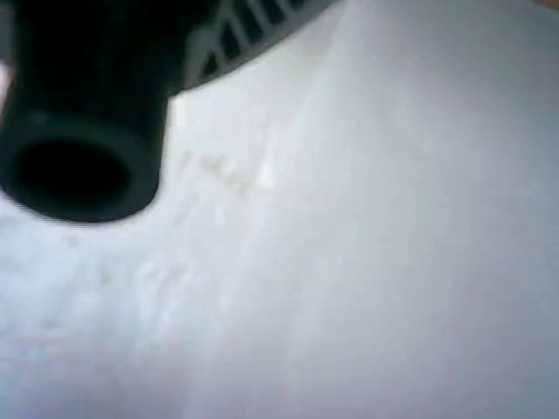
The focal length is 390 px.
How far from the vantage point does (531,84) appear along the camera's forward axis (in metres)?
0.18

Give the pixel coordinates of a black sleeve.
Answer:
(82,149)
